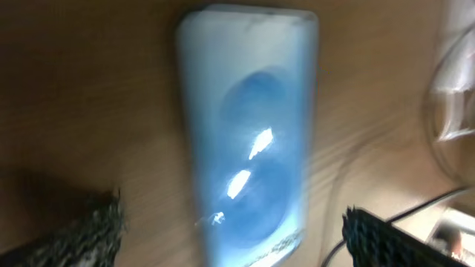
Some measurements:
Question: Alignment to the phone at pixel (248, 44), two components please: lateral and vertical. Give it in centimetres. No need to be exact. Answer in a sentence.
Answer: To line the gripper up with the phone at pixel (248, 44), it should move 1 cm right and 6 cm up.

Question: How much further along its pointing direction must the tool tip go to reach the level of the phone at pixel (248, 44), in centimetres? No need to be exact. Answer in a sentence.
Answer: For the fingertips to be even with the phone at pixel (248, 44), the arm must advance 5 cm.

